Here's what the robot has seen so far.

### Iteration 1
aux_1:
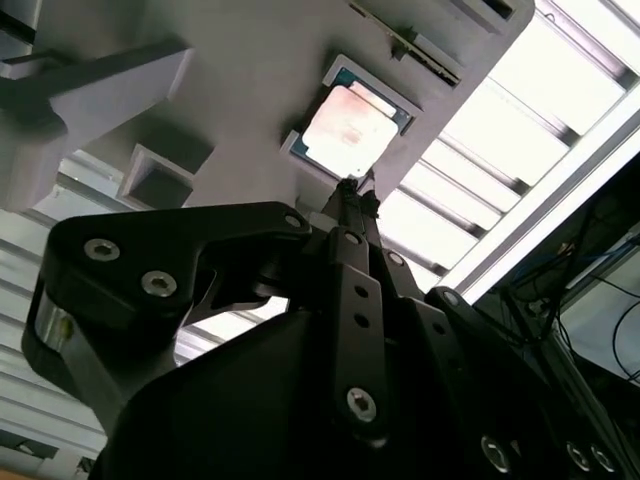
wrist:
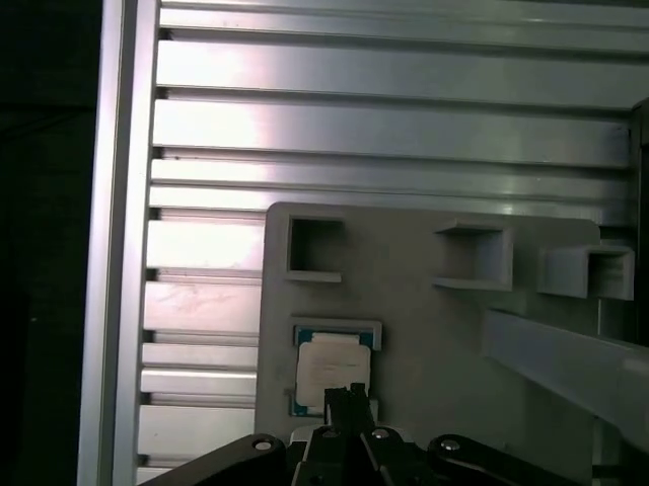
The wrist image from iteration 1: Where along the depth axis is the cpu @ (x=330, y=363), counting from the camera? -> about 23.9 cm
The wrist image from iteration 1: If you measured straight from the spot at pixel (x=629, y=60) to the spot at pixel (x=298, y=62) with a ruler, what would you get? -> about 22.4 cm

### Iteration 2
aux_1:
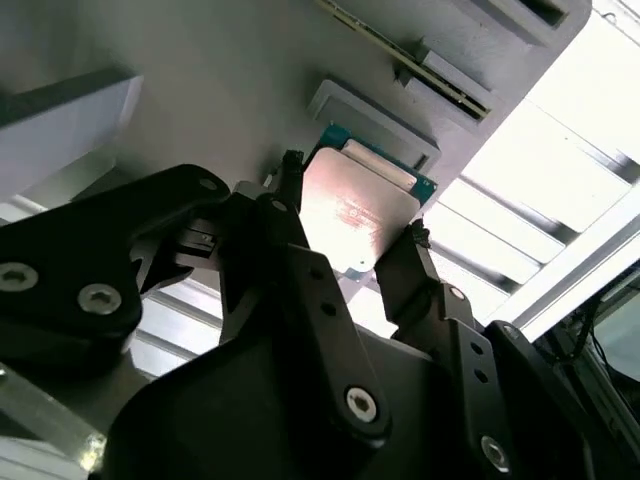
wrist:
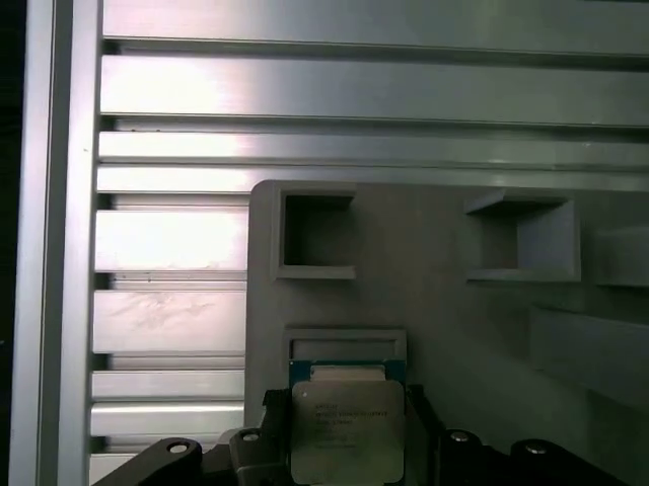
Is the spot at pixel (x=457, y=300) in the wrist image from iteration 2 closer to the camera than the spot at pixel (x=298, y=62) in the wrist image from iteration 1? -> yes

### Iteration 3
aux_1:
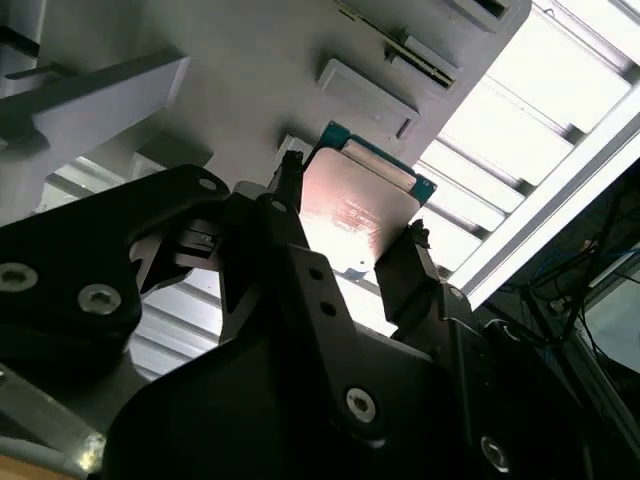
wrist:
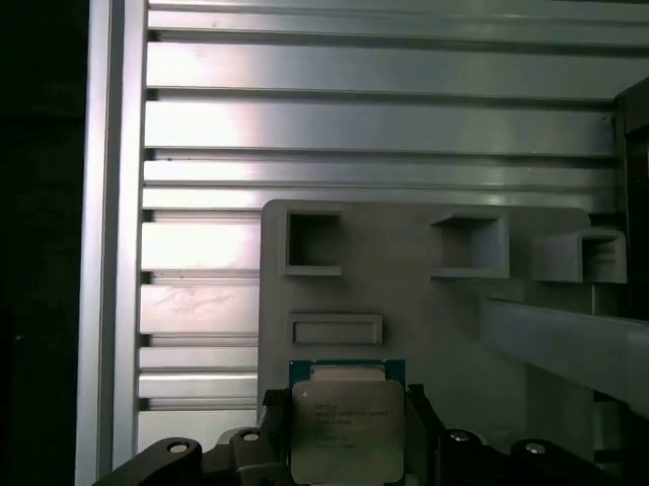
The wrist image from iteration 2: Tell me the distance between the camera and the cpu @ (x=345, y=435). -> about 14.7 cm
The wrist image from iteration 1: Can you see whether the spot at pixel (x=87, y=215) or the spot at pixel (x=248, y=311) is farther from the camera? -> the spot at pixel (x=87, y=215)
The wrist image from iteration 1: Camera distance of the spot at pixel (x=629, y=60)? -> about 27.1 cm
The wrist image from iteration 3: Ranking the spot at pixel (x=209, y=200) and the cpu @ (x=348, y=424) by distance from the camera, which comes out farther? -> the spot at pixel (x=209, y=200)
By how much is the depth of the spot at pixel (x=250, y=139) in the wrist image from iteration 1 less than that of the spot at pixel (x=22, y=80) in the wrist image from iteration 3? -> 78.8 cm
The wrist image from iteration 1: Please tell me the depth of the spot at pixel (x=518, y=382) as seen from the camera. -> about 25.6 cm
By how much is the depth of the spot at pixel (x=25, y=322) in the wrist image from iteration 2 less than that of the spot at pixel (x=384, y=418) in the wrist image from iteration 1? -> 5.9 cm
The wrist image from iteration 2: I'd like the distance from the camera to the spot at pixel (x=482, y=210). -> about 19.0 cm
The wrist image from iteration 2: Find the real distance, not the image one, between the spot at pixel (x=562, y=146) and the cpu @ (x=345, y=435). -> about 18.6 cm
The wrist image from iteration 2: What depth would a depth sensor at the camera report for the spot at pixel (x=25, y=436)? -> about 19.1 cm
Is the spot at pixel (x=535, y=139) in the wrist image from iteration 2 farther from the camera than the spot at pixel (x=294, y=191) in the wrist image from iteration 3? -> no
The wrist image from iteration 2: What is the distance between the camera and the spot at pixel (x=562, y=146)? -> about 21.5 cm
